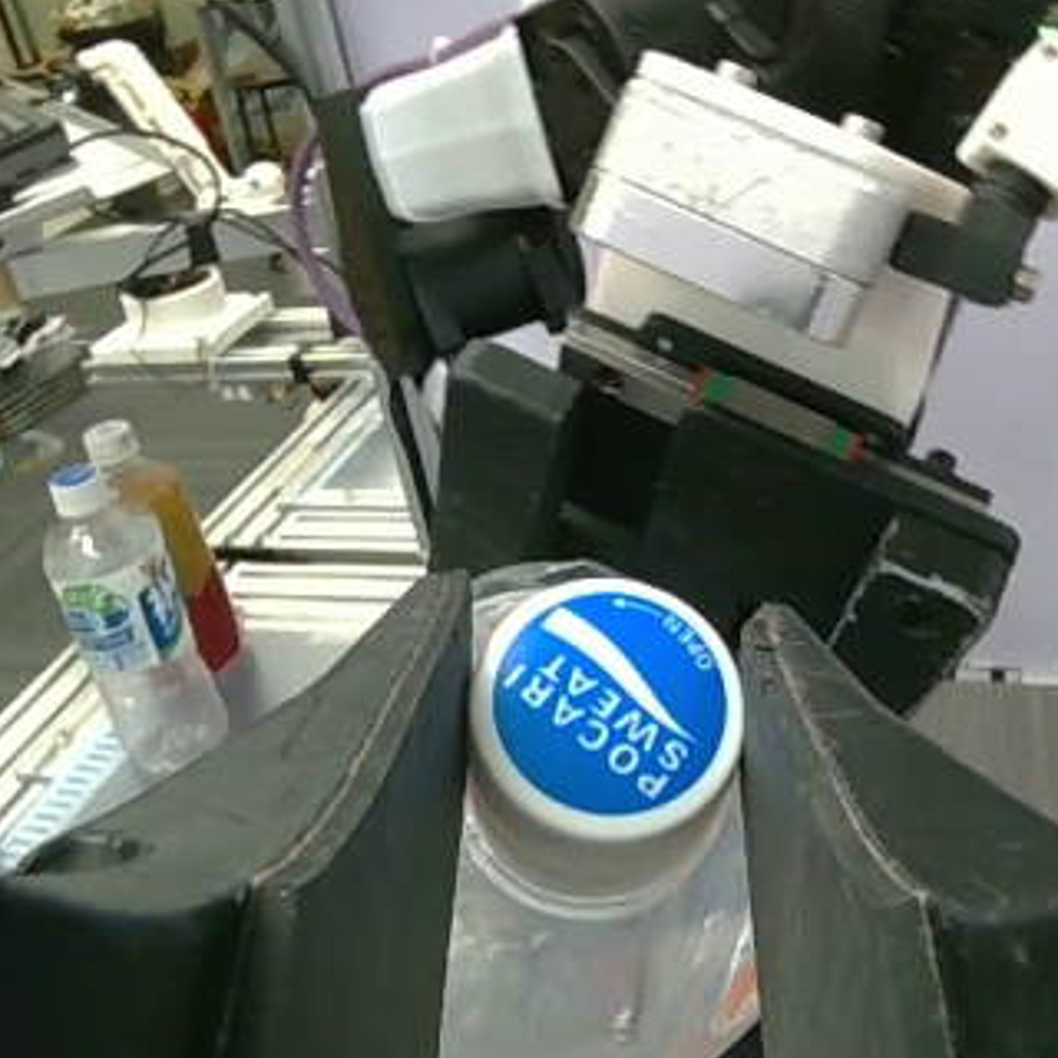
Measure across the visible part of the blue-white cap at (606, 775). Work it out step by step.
Physical size: about 3.3 cm
Opposite edges: (606, 580), (606, 894)
Size in the image = 894 - 580 = 314 px
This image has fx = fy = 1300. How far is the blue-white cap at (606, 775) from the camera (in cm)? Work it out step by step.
Distance = focal length * physical size / size in the image = 1300 * 3.3 / 314 = 13.7 cm
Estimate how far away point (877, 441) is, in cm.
22.4
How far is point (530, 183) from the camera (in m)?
0.387
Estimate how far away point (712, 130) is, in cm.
17.3
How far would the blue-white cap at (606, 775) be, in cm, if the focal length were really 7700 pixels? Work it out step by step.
Distance = focal length * physical size / size in the image = 7700 * 3.3 / 314 = 80.9 cm
